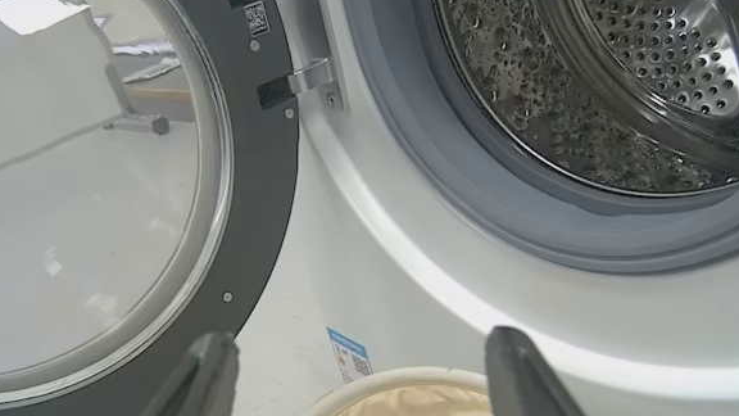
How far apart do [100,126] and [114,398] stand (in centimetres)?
19.3

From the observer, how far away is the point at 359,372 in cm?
68.2

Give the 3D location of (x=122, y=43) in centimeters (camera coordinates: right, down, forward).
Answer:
(-15.3, -10.1, 39.4)

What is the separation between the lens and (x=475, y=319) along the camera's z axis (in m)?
0.490

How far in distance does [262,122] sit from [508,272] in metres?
0.213

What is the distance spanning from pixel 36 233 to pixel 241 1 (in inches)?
7.98

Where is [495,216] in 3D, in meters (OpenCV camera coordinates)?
(0.089, 0.006, 0.453)

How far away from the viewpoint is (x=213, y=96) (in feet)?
1.433

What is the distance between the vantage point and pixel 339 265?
0.606 m

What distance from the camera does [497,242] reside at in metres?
0.465

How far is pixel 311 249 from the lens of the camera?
2.099ft

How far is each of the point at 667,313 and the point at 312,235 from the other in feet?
1.114

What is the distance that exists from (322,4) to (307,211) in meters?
0.207

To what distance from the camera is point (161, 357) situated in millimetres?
450

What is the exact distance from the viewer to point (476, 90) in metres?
0.506

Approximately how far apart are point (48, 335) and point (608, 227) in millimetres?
374

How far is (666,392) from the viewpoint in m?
0.382

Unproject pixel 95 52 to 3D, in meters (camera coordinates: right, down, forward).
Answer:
(-0.167, -0.094, 0.387)
